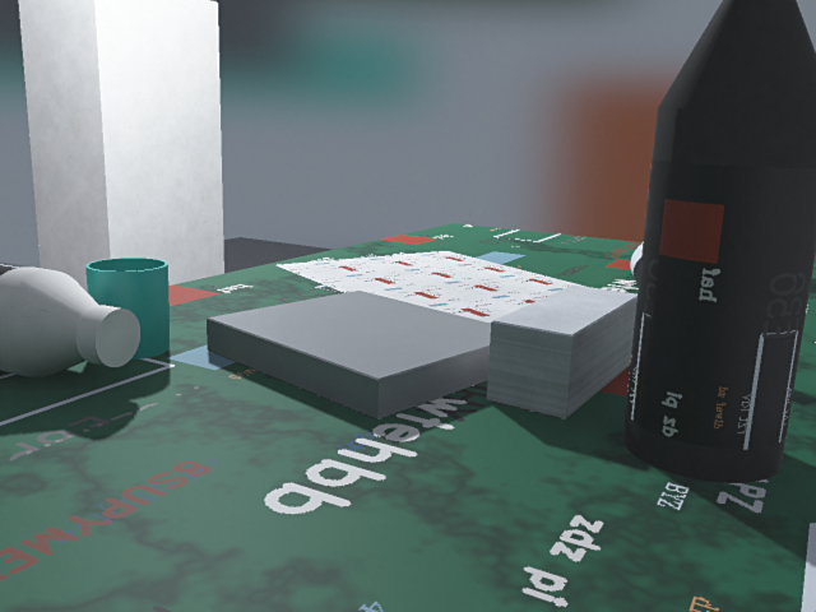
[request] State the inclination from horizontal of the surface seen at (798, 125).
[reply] approximately 90 deg
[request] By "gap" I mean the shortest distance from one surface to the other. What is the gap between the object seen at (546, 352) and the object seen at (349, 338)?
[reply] approximately 0.5 cm
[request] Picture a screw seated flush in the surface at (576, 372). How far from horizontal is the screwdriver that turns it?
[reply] approximately 0 deg
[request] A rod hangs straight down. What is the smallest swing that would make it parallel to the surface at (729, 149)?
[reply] approximately 0 deg
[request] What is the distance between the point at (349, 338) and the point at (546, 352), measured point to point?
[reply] approximately 11.3 cm
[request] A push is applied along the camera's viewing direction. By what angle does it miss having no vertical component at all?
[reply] approximately 14 deg
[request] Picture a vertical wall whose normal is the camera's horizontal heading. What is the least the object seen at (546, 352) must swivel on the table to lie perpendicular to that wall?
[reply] approximately 32 deg
